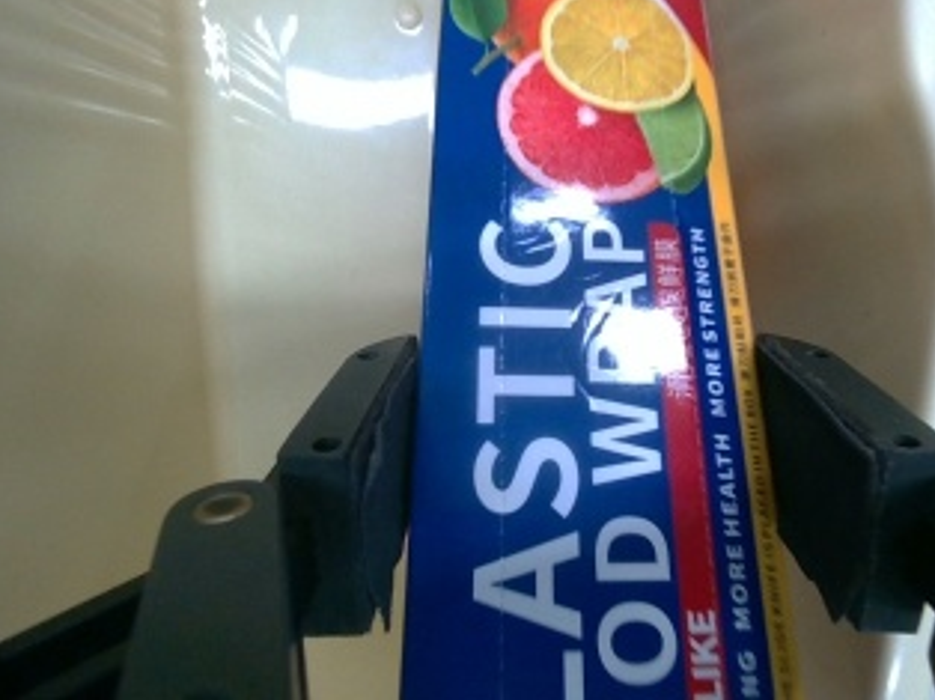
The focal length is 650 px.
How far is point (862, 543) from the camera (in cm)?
7.1
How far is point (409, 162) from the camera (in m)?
0.22
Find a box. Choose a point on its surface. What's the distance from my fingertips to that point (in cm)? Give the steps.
Where the fingertips would meet: pixel (579, 385), depth ≈ 11.4 cm
Box: pixel (597, 591), depth ≈ 7.8 cm
Ahead = object depth − fingertip depth = 7.8 − 11.4 = -3.6 cm
Right of the fingertips ≈ -0.1 cm
Down from the fingertips ≈ 2.3 cm
Total distance = √(ahead² + right² + down²) = √((-3.6)² + (-0.1)² + 2.3²) = 4.3 cm
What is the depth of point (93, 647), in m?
0.06
